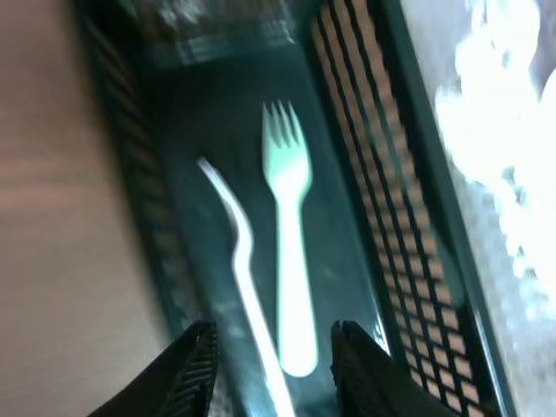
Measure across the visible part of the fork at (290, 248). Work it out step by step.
Physical span ≈ 16.2 cm
Edge pixels: (285, 111), (295, 377)
Span in the image = √((295 − 285)² + (377 − 111)²) = 266 px
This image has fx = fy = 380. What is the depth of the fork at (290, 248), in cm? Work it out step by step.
Distance from the camera = focal length × physical span ÷ span in the image = 380 × 16.2 ÷ 266 = 23.1 cm
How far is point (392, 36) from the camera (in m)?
0.160
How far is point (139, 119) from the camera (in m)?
0.197
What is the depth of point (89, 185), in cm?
21.6
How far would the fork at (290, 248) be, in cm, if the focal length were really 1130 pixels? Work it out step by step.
Distance from the camera = focal length × physical span ÷ span in the image = 1130 × 16.2 ÷ 266 = 68.8 cm
